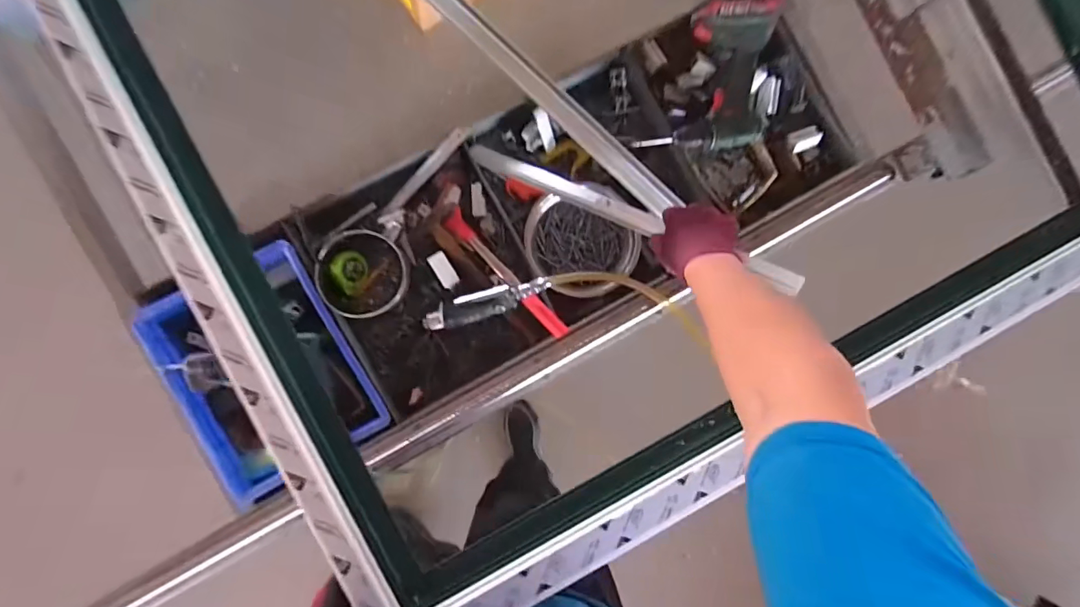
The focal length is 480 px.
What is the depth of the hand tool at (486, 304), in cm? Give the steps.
Edges: (422, 322), (550, 285)
Physical size parallel to the image plane ≈ 22.7 cm
Size in the image = sqrt((550 - 422)^2 + (322 - 285)^2) = 133 px
Distance from the camera = focal length * physical size / size in the image = 480 * 22.7 / 133 = 81.9 cm
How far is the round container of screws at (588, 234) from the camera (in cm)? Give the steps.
Edges: (523, 241), (642, 242)
Physical size parallel to the image plane ≈ 21.5 cm
Size in the image = sqrt((642 - 523)^2 + (242 - 241)^2) = 119 px
Distance from the camera = focal length * physical size / size in the image = 480 * 21.5 / 119 = 86.7 cm
